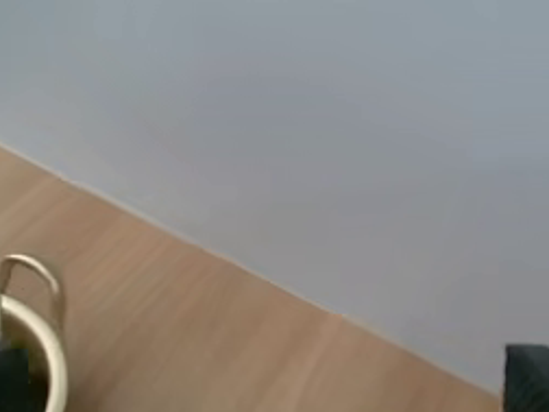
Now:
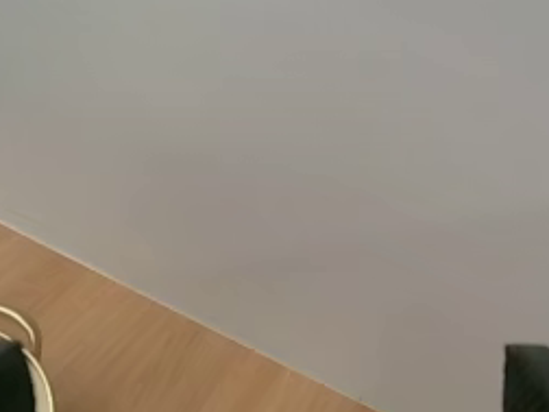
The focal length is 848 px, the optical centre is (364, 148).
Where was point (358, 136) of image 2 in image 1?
[395, 70]
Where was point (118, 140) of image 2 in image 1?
[144, 77]
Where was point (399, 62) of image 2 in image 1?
out of view
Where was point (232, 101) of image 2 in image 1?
[258, 34]
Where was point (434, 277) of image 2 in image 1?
[482, 223]
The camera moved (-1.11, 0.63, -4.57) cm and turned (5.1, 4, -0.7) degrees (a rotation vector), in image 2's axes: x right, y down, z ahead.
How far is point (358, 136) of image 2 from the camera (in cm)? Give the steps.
Same point in image 1: (395, 70)
Lens distortion: small
Corrected for the turn = (395, 70) rotated by (-5.1, -4, 0.7) degrees = (336, 146)
Shift in x = 336 − 358 = -22 px
Pixels from centre = 336 − 364 = -28 px
Depth = (focal length × move right − pixels from centre × move ahead) / shift = (848 × (-1.11) − (-28) × (-4.57)) / (-22) = (-941.28 − 127.96) / (-22) = -1069.24 / (-22) = 48.6 cm
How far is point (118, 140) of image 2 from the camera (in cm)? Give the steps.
Same point in image 1: (144, 77)
Lens distortion: small
Corrected for the turn = (144, 77) rotated by (-5.1, -4, 0.7) degrees = (81, 149)
Shift in x = 81 − 118 = -37 px
Pixels from centre = 81 − 364 = -283 px
Depth = (focal length × move right − pixels from centre × move ahead) / shift = (848 × (-1.11) − (-283) × (-4.57)) / (-37) = (-941.28 − 1293.31) / (-37) = -2234.59 / (-37) = 60.4 cm
